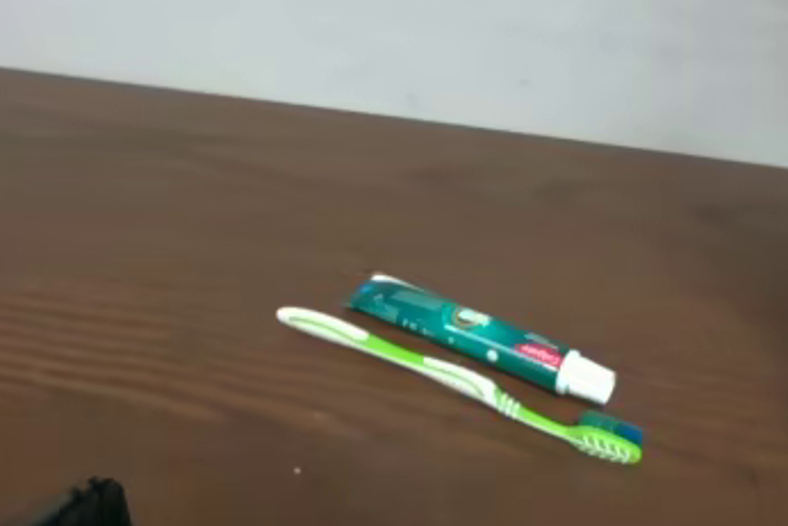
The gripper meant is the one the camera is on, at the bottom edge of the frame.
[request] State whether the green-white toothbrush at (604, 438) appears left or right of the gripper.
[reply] right
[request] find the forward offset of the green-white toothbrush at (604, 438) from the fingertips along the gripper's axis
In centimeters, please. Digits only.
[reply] 18.4
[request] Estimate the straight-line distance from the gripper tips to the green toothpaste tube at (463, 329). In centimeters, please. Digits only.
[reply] 26.8
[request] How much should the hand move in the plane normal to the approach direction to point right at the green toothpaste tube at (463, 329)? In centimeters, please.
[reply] 0.1 to the left / 12.2 down
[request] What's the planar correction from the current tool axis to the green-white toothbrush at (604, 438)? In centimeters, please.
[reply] 6.1 to the right / 14.4 down
